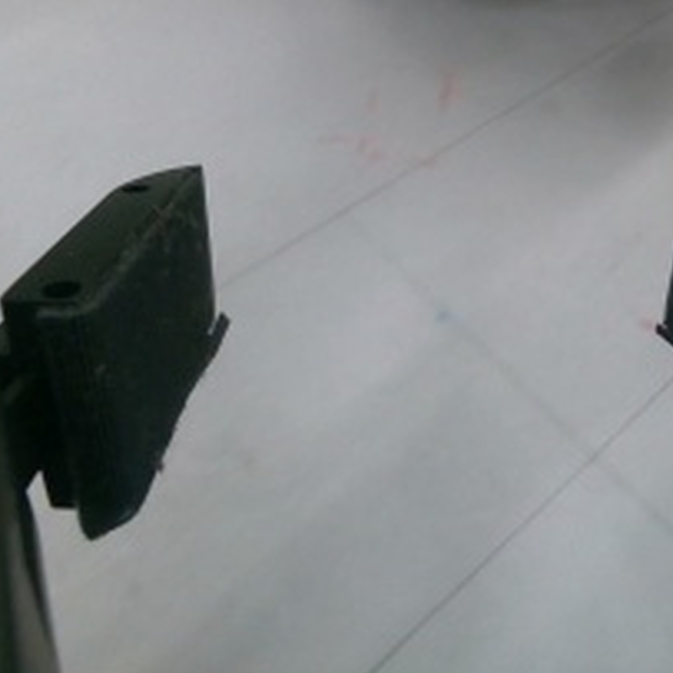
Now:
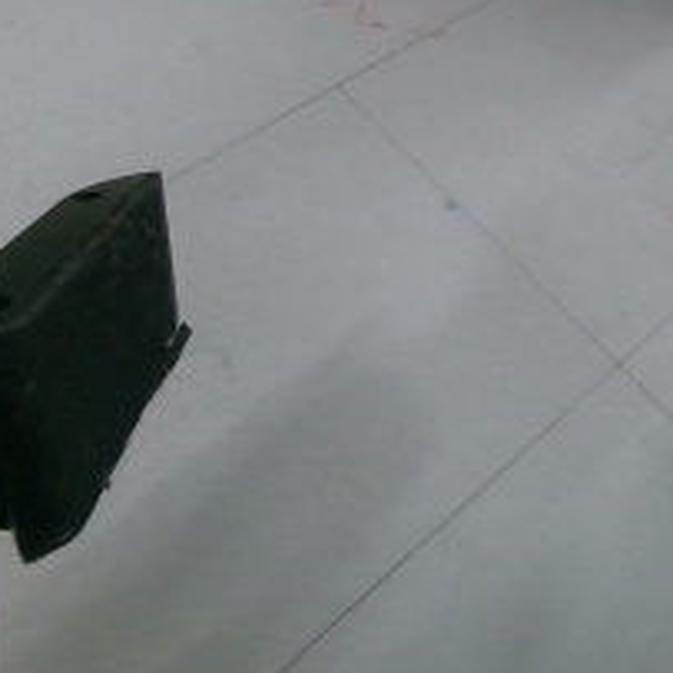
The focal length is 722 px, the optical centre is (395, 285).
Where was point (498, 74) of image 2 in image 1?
[483, 197]
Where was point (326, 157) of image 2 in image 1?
[333, 276]
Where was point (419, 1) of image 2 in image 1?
[412, 135]
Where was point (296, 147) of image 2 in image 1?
[307, 268]
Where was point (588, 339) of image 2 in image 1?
[566, 434]
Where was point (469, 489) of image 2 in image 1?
[463, 572]
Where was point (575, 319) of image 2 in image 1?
[554, 416]
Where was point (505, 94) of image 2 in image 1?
[489, 215]
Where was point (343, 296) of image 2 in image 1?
[350, 401]
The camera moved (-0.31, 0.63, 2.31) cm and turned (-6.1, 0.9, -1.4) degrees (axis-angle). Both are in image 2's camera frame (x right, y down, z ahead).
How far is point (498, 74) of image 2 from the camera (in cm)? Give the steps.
In image 1: (483, 197)
Lens distortion: small
Without the rotation = (483, 197) rotated by (6.1, -0.9, 1.4) degrees = (476, 120)
Disparity in y = 120 − 74 = 46 px
Pixels from centre = 120 − 285 = -165 px
Depth = (focal length × move down − pixels from centre × move ahead) ÷ disparity = (722 × 0.63 − (-165) × 2.31) ÷ 46 = (454.86 − (-381.15)) ÷ 46 = 836.01 ÷ 46 = 18.2 cm
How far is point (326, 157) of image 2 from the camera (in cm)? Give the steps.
In image 1: (333, 276)
Lens distortion: small
Without the rotation = (333, 276) rotated by (6.1, -0.9, 1.4) degrees = (322, 197)
Disparity in y = 197 − 157 = 40 px
Pixels from centre = 197 − 285 = -88 px
Depth = (focal length × move down − pixels from centre × move ahead) ÷ disparity = (722 × 0.63 − (-88) × 2.31) ÷ 40 = (454.86 − (-203.28)) ÷ 40 = 658.14 ÷ 40 = 16.5 cm
